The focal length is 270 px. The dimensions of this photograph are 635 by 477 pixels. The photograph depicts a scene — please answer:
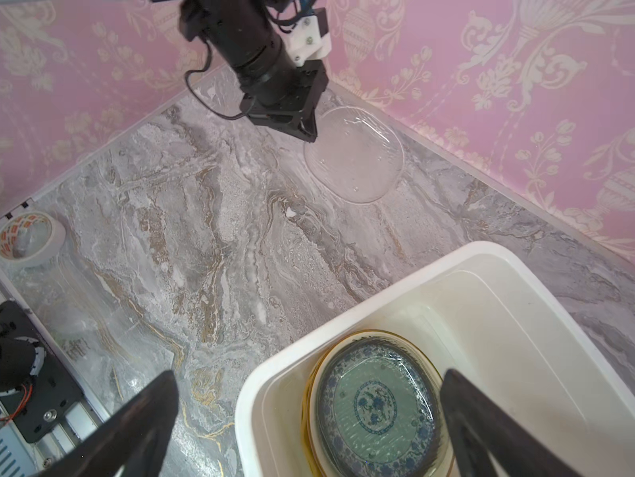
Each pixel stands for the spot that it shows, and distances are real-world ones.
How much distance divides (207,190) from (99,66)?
313 mm

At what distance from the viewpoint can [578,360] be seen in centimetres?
28.1

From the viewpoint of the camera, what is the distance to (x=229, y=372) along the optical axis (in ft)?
1.30

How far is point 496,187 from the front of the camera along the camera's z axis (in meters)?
0.57

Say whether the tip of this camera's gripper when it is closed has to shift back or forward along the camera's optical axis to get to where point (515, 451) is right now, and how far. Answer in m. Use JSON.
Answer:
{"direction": "back", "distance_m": 0.030}

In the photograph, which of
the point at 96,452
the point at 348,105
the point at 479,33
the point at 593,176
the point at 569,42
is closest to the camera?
the point at 96,452

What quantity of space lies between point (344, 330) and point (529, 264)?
0.44m

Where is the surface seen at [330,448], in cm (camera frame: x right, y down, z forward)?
(1.4, 22.2, 30.9)

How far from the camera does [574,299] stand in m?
0.49

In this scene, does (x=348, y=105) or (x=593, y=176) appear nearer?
(x=593, y=176)

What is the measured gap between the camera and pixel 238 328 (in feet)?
1.38

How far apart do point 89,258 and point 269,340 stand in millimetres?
340

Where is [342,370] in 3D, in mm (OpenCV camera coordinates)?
(33, 161, 356)

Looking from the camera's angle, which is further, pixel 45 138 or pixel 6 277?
pixel 45 138

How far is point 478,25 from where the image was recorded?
437 mm

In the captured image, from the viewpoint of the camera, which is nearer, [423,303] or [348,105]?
[423,303]

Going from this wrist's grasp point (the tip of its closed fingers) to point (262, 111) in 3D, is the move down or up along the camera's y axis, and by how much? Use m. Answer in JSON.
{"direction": "up", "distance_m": 0.192}

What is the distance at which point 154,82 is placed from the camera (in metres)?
0.61

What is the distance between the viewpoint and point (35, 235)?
447 millimetres

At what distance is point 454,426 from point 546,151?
0.59m

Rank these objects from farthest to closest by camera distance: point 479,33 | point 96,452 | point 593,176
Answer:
point 593,176 > point 479,33 > point 96,452

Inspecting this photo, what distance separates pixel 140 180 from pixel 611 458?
0.73 meters

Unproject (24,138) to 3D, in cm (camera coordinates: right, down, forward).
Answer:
(-54.5, -17.3, 46.8)

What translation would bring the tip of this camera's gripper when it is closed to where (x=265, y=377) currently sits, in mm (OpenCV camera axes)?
(-43, 65, 141)

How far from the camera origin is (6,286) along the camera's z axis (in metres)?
0.41

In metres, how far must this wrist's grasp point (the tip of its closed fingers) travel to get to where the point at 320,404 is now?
0.27

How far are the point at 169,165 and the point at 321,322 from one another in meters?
0.42
